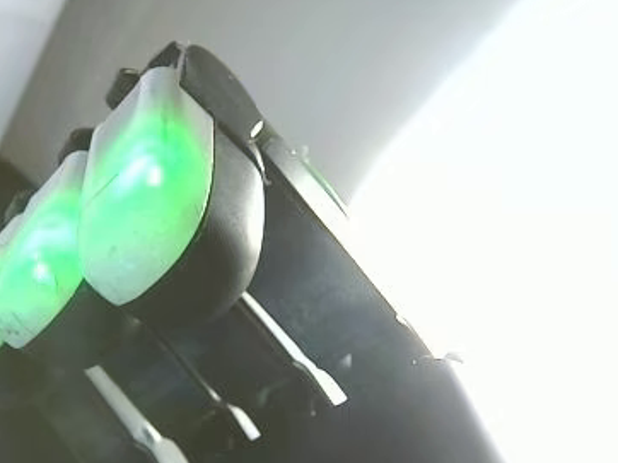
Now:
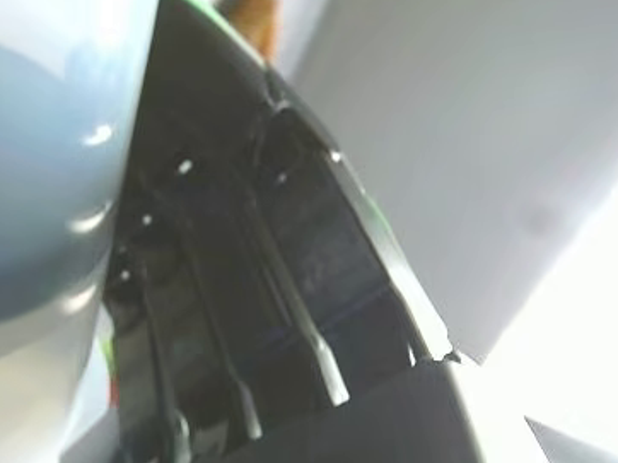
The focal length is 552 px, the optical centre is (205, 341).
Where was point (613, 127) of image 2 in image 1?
[361, 126]
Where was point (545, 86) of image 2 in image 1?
[310, 79]
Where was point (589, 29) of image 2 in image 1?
[346, 34]
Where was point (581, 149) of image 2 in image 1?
[336, 142]
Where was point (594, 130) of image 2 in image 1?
[347, 126]
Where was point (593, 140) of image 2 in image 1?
[345, 136]
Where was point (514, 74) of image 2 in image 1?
[286, 63]
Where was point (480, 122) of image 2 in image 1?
[258, 102]
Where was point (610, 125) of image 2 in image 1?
[358, 124]
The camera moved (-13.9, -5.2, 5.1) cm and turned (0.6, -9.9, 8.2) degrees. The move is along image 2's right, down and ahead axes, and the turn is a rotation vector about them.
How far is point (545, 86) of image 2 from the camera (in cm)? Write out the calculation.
In image 1: (310, 79)
Lens distortion: small
Corrected for the turn = (310, 79) rotated by (-0.6, 9.9, -8.2) degrees = (372, 55)
Parallax in x = 372 − 545 = -173 px
Pixels from centre = 372 − 205 = 167 px
Depth = (focal length × move right − pixels from centre × move ahead) ÷ parallax = (552 × (-13.9) − 167 × 5.1) ÷ (-173) = (-7672.8 − 851.7) ÷ (-173) = -8524.5 ÷ (-173) = 49.3 cm
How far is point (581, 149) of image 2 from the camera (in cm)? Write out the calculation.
In image 1: (336, 142)
Lens distortion: small
Corrected for the turn = (336, 142) rotated by (-0.6, 9.9, -8.2) degrees = (409, 114)
Parallax in x = 409 − 581 = -172 px
Pixels from centre = 409 − 205 = 204 px
Depth = (focal length × move right − pixels from centre × move ahead) ÷ parallax = (552 × (-13.9) − 204 × 5.1) ÷ (-172) = (-7672.8 − 1040.4) ÷ (-172) = -8713.2 ÷ (-172) = 50.7 cm
